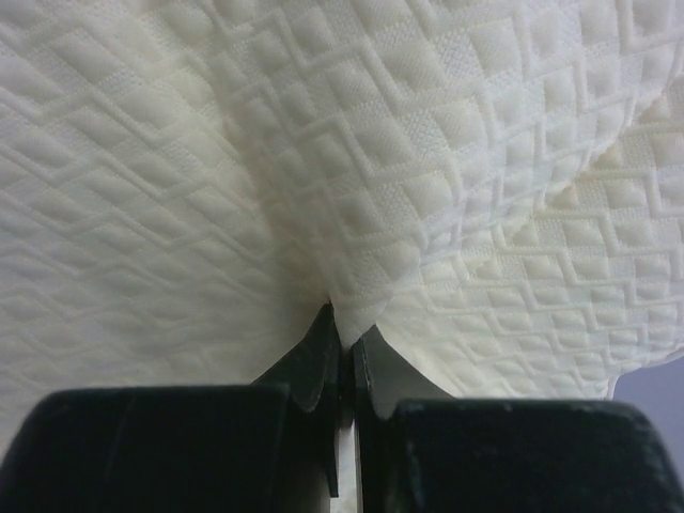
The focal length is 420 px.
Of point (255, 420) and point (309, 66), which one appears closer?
point (255, 420)

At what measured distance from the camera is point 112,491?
0.097 feet

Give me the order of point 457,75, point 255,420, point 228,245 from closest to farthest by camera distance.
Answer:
1. point 255,420
2. point 457,75
3. point 228,245

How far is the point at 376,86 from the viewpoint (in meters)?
0.092

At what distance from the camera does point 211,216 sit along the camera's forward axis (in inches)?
4.82

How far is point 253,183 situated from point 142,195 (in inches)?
1.21

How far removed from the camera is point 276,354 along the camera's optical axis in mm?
155

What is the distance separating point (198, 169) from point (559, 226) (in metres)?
0.113

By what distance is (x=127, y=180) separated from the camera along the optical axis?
114 mm

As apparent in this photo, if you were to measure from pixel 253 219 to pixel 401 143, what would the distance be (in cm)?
5.2

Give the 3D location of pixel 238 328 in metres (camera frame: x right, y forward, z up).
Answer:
(-0.041, 0.153, -0.024)

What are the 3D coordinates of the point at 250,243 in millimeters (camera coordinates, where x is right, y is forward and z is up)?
(-31, 130, 6)

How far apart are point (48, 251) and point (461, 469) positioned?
0.444 feet

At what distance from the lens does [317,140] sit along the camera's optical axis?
10.2cm

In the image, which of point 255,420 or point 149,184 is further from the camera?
point 149,184

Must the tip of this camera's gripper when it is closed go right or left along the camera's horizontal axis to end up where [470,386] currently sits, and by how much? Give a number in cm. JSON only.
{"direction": "right", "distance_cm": 4.9}

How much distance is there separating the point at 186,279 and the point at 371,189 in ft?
0.227

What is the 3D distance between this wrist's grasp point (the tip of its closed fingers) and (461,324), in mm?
42

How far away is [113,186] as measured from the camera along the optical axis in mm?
114

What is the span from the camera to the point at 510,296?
0.476 ft

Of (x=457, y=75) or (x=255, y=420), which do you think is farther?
(x=457, y=75)

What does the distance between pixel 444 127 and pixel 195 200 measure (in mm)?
71

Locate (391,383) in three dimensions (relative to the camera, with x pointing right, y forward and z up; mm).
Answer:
(8, 81, -23)

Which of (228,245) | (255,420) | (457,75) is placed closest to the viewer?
(255,420)

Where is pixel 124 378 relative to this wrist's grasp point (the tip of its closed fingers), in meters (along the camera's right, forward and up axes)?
(-0.084, 0.009, -0.026)

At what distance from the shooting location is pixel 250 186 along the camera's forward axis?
0.123 metres
